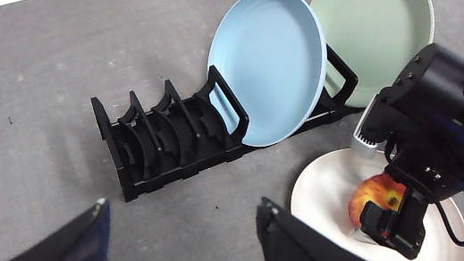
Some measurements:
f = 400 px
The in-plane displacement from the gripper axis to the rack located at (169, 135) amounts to 2 centimeters left and 13 centimeters down.
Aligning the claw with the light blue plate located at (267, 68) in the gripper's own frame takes 11 centimeters right and 4 centimeters down.
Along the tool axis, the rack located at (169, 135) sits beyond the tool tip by 42 centimeters.
